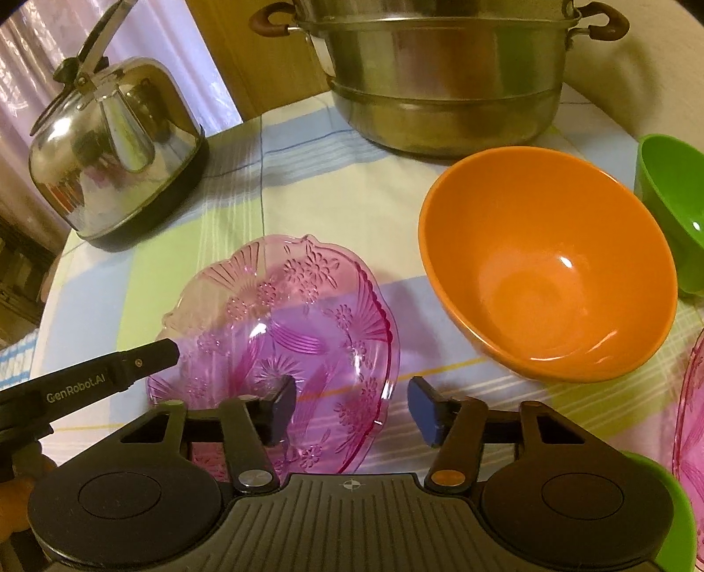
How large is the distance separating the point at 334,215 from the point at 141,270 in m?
0.223

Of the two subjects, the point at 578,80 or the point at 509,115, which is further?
the point at 578,80

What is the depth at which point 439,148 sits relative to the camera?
0.857 feet

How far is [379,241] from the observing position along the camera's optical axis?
0.257 m

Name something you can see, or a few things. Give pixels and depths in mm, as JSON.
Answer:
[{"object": "orange bowl", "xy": [546, 282], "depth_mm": 196}]

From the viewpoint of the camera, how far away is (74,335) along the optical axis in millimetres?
292

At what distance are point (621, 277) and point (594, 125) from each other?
276 mm

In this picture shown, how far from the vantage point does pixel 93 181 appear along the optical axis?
256 millimetres

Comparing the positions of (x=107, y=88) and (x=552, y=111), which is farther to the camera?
(x=552, y=111)

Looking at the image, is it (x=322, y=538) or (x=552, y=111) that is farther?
(x=552, y=111)

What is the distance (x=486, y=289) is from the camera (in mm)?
204

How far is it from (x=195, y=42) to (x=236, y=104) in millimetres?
882

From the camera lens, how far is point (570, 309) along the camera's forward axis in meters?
0.185

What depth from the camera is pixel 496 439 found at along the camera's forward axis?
0.083 metres

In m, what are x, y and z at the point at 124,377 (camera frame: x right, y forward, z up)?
(-0.106, 0.126, -0.034)

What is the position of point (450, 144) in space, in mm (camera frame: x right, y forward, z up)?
(87, 254, 140)

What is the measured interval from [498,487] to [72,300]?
0.484 metres

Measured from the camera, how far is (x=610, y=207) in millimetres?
149
